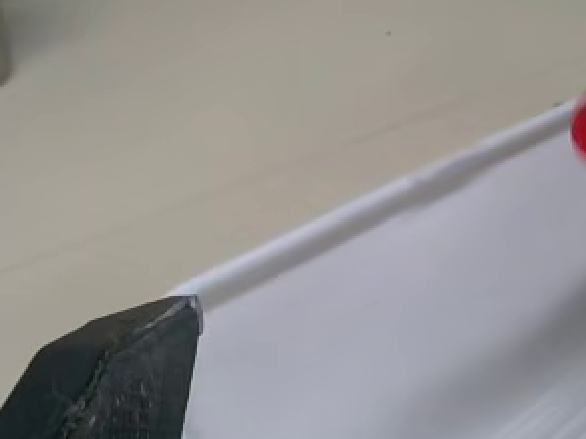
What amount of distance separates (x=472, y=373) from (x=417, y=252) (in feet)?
0.140

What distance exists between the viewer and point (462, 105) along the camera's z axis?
46.2 cm

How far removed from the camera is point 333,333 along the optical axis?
0.701 ft

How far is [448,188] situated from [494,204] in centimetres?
2.1

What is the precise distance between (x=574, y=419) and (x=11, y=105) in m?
0.330

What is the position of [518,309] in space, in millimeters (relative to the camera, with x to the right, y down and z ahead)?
(73, 29, 251)

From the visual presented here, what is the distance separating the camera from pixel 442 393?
0.232m

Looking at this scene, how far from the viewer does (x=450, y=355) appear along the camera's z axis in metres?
0.235

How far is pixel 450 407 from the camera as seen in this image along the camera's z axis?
0.234 meters

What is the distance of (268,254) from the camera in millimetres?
203

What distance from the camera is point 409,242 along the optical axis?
0.753 ft

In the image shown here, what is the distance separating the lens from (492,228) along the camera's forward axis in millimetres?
248

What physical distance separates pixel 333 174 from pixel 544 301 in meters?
0.166

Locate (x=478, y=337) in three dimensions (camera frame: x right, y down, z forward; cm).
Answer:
(5.7, 3.6, 24.1)

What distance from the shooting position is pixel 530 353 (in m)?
0.254

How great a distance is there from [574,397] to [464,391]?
0.057 m

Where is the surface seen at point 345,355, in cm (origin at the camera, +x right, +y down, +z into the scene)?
(1.4, 3.6, 21.5)
